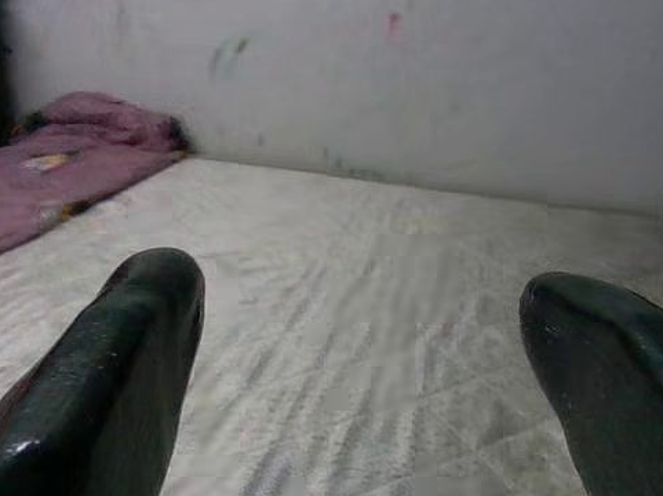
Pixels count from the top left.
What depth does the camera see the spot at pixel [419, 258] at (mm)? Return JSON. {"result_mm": 1061}
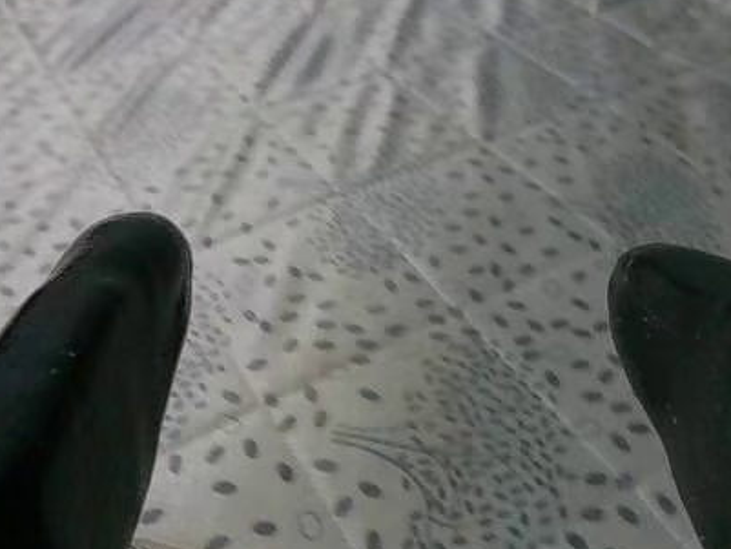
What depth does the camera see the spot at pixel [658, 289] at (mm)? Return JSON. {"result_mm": 92}
